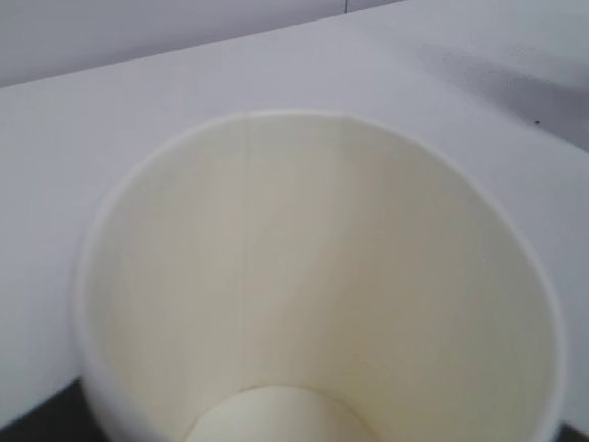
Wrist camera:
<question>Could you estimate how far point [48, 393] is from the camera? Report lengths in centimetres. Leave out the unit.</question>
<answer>13.9</answer>
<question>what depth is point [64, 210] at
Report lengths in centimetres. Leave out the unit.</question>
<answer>20.2</answer>
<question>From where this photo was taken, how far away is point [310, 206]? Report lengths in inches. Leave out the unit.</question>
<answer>4.7</answer>
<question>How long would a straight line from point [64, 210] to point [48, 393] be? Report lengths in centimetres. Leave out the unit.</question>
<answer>8.5</answer>
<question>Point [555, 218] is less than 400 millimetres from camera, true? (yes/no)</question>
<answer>yes</answer>
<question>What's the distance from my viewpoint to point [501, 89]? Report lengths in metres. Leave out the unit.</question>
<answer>0.324</answer>
